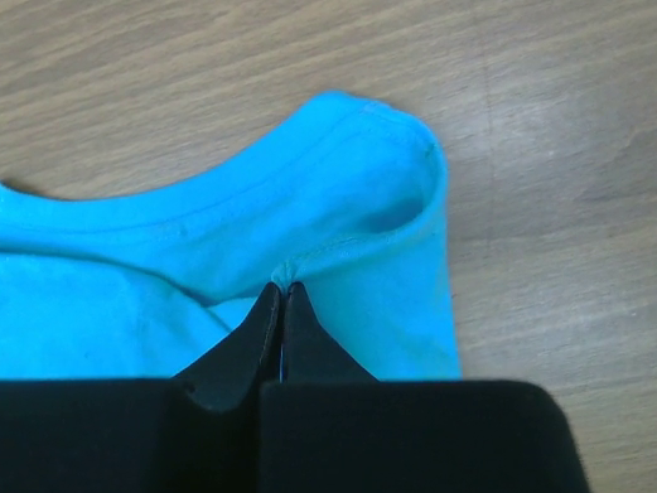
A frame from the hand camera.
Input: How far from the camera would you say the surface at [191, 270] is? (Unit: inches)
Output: That's 8.1in.
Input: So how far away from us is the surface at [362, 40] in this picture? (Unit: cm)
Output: Estimated at 18.8cm.
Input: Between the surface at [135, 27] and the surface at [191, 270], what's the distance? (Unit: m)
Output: The distance is about 0.103m.
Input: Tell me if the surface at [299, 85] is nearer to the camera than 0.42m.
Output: yep
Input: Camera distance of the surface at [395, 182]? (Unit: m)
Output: It's roughly 0.192m from the lens.
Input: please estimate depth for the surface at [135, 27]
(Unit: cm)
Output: 19.5cm.
